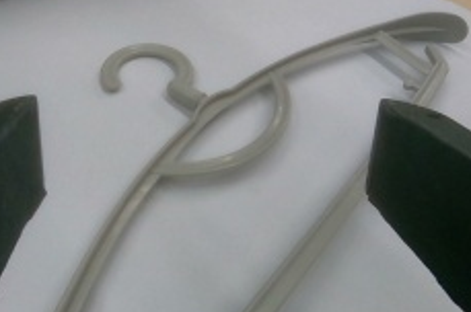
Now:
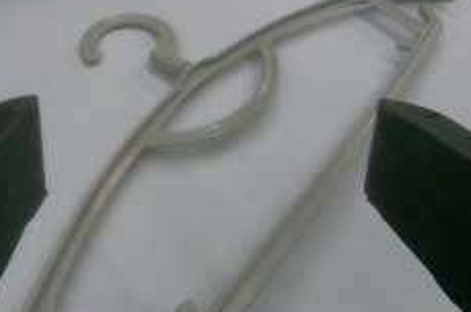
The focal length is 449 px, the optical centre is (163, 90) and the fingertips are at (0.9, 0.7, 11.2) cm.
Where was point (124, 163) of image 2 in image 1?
[141, 191]
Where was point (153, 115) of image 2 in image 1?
[170, 145]
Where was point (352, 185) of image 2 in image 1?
[359, 218]
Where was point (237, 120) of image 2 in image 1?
[250, 152]
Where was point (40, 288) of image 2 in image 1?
[61, 310]
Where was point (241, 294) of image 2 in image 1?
out of view
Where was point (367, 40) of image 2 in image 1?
[375, 77]
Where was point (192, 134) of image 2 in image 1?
[207, 165]
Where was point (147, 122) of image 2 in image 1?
[164, 151]
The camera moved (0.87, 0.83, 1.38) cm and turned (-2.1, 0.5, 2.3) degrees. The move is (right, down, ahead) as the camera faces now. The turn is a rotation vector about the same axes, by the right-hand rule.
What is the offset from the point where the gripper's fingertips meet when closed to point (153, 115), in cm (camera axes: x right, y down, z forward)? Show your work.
Same point in image 1: (170, 145)
Lens distortion: small
Without the rotation = (170, 145) rotated by (2.1, -0.5, -2.3) degrees = (168, 128)
Shift in x = 168 - 153 = 15 px
Pixels from centre = 168 - 163 = 5 px
Depth = (focal length × move right - pixels from centre × move ahead) / shift = (449 × 0.87 - 5 × 1.38) / 15 = (390.63 - 6.9) / 15 = 383.73 / 15 = 25.6 cm
Right of the camera = (x - centre x) × depth / focal length = (153 - 163) × 25.6 / 449 = -0.6 cm
Down from the camera = (y - centre y) × depth / focal length = (115 - 90) × 25.6 / 449 = 1.4 cm
From the fingertips = (right, down, depth) - fingertips = (-0.6, 1.4, 25.6) - (0.9, 0.7, 11.2) = (-1.5, 0.7, 14.4) cm
Between the fingers? no
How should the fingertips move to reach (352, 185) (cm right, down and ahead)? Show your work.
Same point in image 1: (359, 218)
Lens distortion: small
Without the rotation = (359, 218) rotated by (2.1, -0.5, -2.3) degrees = (357, 192)
Shift in y = 192 - 185 = 7 px, too small to triangulate
Depth by eye ≈ 23.2 cm
Right of the camera = (x - centre x) × depth / focal length = (352 - 163) × 23.2 / 449 = 9.8 cm
Down from the camera = (y - centre y) × depth / focal length = (185 - 90) × 23.2 / 449 = 4.9 cm
From the fingertips = (right, down, depth) - fingertips = (9.8, 4.9, 23.2) - (0.9, 0.7, 11.2) = (8.9, 4.2, 12.0) cm
Between the fingers? no
